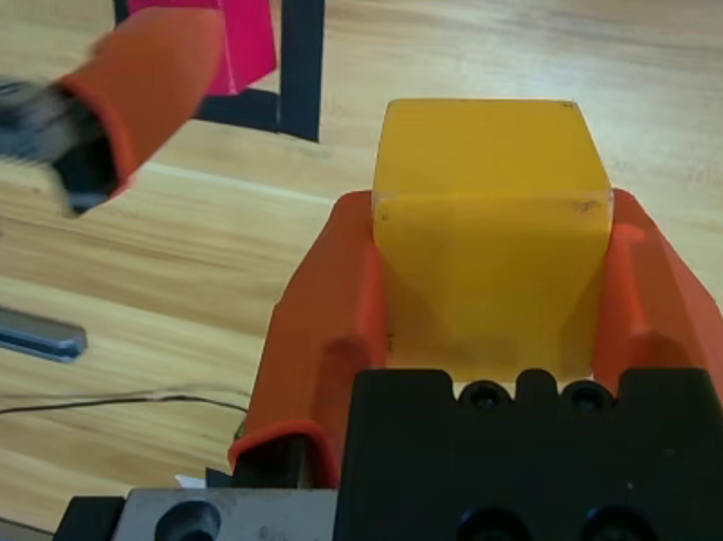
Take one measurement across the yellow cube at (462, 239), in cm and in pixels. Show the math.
Physical size ~ 4.0 cm
Edge pixels: (375, 239), (606, 239)
Size in pixels = 606 - 375 = 231 px
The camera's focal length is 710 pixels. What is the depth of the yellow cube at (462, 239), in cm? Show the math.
Depth = focal length * physical size / size in pixels = 710 * 4.0 / 231 = 12.3 cm
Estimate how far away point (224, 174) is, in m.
0.343
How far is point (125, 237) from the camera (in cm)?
37.1
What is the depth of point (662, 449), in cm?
7.3
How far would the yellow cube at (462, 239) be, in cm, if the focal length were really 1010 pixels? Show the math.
Depth = focal length * physical size / size in pixels = 1010 * 4.0 / 231 = 17.5 cm
